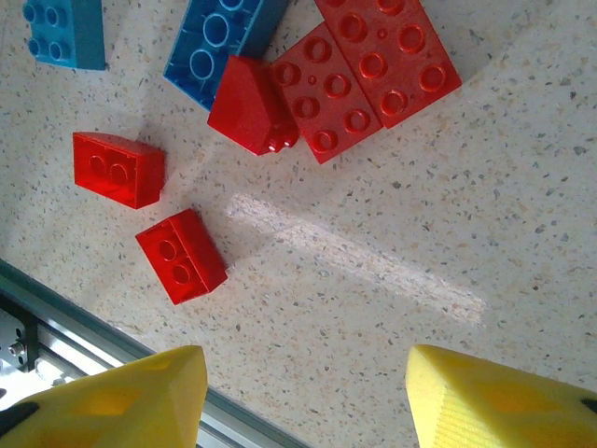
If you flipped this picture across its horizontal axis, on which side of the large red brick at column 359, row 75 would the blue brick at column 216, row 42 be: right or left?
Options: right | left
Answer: left
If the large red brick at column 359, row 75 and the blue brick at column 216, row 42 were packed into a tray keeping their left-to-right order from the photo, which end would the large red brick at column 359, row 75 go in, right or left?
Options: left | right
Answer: right
